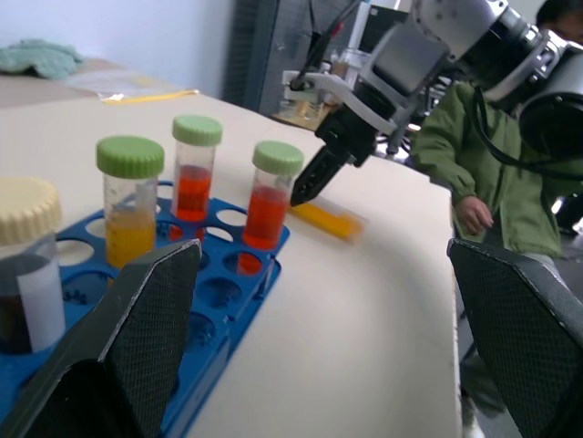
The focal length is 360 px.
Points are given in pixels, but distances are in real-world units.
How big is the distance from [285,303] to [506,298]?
0.228m

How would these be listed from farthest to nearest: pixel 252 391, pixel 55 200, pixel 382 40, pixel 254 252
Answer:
pixel 382 40
pixel 254 252
pixel 252 391
pixel 55 200

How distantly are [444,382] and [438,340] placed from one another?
4.2 cm

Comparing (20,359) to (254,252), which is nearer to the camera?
(20,359)

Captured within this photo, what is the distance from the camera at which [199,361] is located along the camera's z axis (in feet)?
0.576

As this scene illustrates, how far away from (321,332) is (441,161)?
2.882ft

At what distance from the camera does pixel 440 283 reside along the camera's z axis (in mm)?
369

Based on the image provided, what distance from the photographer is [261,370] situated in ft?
0.759

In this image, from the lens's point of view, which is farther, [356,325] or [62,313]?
[356,325]

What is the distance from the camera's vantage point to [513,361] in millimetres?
72

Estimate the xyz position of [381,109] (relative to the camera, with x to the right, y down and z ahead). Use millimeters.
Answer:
(85, -106, 341)

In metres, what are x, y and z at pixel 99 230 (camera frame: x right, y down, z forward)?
(-0.140, 0.007, 0.261)

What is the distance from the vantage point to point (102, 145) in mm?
187

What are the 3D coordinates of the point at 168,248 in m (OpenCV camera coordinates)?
(-0.030, 0.007, 0.087)

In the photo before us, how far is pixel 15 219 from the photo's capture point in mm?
125

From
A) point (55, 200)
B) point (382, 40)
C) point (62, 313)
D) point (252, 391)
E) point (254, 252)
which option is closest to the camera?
point (55, 200)

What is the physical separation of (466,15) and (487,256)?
0.282 metres

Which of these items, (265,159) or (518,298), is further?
(265,159)

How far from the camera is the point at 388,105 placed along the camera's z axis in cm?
33.9

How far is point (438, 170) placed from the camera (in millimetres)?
1010

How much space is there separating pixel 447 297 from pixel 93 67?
77.7 cm

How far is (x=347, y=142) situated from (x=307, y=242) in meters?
0.108

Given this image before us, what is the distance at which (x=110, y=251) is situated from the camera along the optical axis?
0.706ft
